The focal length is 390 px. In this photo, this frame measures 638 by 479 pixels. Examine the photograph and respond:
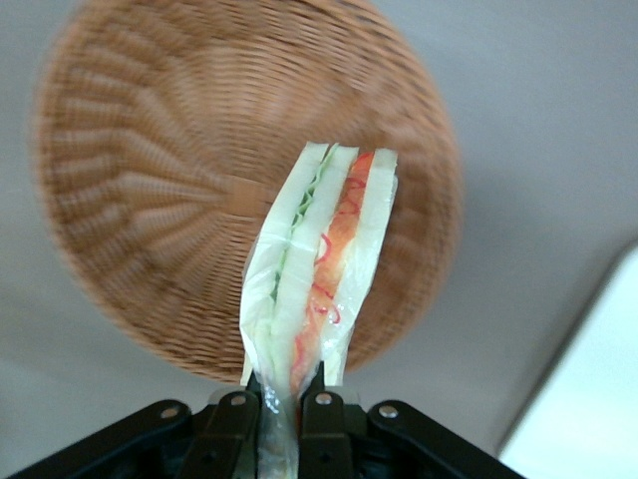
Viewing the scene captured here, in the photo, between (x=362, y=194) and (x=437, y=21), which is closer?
(x=362, y=194)

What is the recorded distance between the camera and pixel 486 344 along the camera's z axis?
1.075 ft

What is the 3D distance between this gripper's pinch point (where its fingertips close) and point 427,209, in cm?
14.0

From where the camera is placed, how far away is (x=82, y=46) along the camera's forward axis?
0.782 feet

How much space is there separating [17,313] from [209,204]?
262 millimetres

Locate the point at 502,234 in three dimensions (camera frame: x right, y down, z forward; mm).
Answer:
(137, -8, 292)

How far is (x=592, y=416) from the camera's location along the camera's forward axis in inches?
13.16

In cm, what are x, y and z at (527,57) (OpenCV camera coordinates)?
(13.4, -12.2, 25.0)

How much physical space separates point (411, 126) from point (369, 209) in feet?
0.316

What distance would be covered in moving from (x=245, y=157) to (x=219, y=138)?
0.024m

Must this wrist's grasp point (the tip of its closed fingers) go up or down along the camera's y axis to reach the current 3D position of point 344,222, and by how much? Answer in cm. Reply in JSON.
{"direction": "up", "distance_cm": 6.2}

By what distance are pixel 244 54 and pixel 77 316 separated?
0.306 meters

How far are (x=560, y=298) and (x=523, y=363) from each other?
6.6 cm

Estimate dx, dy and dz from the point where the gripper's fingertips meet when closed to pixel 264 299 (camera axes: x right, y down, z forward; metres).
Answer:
(-0.008, -0.033, -0.025)

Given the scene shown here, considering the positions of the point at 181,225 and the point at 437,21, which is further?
the point at 181,225

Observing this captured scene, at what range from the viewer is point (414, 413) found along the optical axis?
0.109 meters

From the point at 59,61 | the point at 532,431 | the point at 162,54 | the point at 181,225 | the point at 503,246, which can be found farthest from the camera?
the point at 532,431

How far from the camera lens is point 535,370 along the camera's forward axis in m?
0.329

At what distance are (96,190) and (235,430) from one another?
0.881 ft

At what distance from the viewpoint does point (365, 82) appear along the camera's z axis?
24.8cm

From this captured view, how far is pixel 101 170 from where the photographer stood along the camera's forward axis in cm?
29.8

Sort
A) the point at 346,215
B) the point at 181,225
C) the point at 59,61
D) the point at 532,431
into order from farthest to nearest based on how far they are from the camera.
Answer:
the point at 532,431 > the point at 181,225 > the point at 59,61 > the point at 346,215

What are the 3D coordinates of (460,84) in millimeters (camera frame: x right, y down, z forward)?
(94, -109, 261)

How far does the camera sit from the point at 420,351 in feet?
1.114

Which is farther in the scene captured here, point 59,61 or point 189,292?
point 189,292

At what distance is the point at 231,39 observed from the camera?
26.2 centimetres

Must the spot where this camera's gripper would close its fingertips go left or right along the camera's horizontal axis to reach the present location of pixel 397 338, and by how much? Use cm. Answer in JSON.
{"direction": "right", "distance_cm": 6.6}
